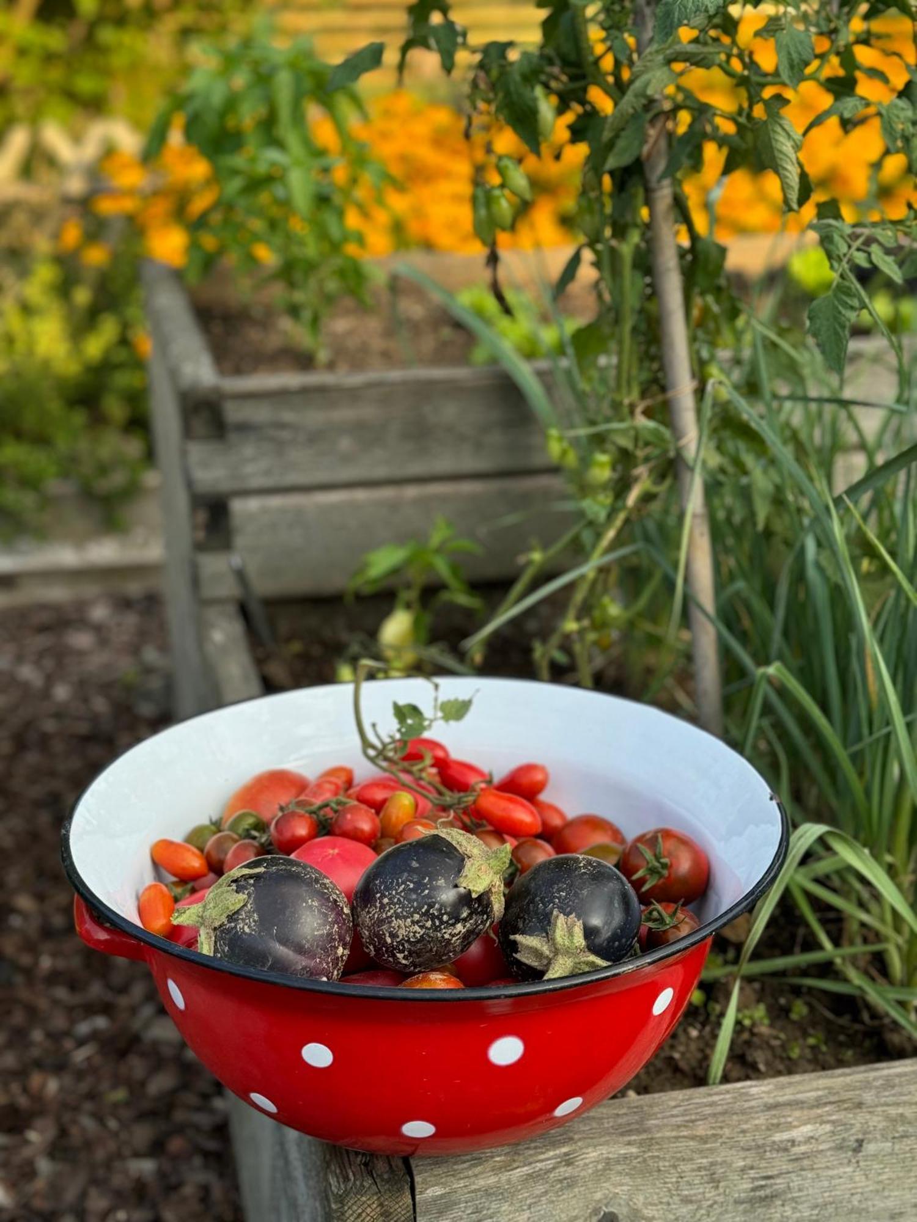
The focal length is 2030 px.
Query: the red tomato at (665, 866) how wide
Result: Maybe 4.1 centimetres.
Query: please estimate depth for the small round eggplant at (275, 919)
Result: Maybe 84.0 centimetres.
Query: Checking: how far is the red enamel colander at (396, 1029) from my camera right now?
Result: 80.6 centimetres from the camera.
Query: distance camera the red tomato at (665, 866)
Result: Approximately 92.9 centimetres.
